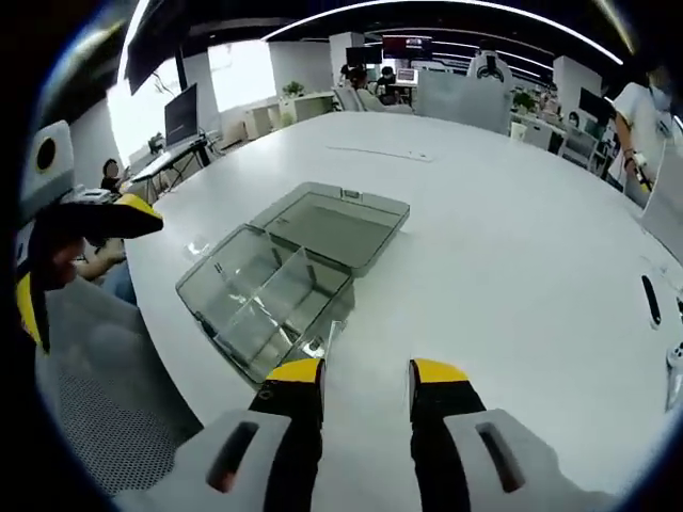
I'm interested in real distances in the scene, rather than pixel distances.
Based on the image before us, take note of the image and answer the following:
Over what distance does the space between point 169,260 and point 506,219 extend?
22.33 inches

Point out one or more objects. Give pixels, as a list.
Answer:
- clear divider (333,339)

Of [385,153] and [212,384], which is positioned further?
[385,153]

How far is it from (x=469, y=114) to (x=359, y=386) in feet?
4.053

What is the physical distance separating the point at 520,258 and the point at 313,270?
25.5cm

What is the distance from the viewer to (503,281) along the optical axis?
0.217 metres

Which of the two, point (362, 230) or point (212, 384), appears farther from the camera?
point (362, 230)

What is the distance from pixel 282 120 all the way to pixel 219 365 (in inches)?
179.29

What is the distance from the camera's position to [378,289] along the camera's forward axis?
22.7 centimetres

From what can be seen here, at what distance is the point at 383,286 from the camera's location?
0.229m

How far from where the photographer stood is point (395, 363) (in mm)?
172

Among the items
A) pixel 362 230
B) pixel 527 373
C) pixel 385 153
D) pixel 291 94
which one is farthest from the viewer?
pixel 291 94

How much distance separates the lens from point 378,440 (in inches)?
5.00

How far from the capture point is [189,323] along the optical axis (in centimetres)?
20.6

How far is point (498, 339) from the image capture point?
17.2cm

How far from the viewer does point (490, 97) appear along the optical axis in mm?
771

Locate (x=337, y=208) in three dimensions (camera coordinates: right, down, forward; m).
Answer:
(-0.027, -0.068, 0.289)

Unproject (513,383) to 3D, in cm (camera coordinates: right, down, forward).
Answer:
(13.5, 10.7, 13.9)
